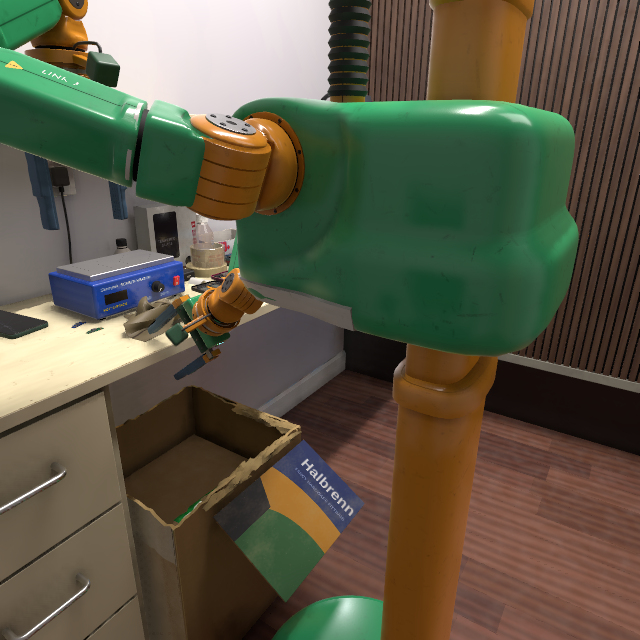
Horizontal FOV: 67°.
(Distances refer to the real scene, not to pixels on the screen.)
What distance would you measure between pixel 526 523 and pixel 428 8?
166.0 centimetres

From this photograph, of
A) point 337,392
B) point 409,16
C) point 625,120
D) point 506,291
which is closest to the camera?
point 506,291

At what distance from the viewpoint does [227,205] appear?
0.407m

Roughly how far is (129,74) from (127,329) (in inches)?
26.25

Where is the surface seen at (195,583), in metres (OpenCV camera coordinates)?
(-0.237, 0.501, 0.924)

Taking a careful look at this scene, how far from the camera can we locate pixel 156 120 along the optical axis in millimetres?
367

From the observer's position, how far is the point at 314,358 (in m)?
2.147

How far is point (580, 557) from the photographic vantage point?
133.8 centimetres

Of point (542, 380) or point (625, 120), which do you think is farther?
point (542, 380)

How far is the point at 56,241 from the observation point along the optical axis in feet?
3.532

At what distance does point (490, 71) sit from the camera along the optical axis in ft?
1.334

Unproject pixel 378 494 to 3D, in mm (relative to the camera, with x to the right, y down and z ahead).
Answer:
(188, 561, 1563)

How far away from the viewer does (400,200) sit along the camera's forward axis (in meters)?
0.395

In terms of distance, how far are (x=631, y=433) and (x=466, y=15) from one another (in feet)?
5.987

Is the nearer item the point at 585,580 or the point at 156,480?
the point at 156,480

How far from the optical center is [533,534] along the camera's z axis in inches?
55.65

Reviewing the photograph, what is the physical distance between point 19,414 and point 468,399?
1.848 ft

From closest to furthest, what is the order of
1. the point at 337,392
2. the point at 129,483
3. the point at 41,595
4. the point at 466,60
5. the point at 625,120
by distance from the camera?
the point at 466,60
the point at 41,595
the point at 129,483
the point at 625,120
the point at 337,392

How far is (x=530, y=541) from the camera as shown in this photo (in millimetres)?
1389

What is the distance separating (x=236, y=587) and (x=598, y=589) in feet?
3.023

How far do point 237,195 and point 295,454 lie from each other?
0.813 m

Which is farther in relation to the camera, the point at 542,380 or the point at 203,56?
the point at 542,380

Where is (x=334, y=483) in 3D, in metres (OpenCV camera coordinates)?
(0.033, 0.371, 1.102)
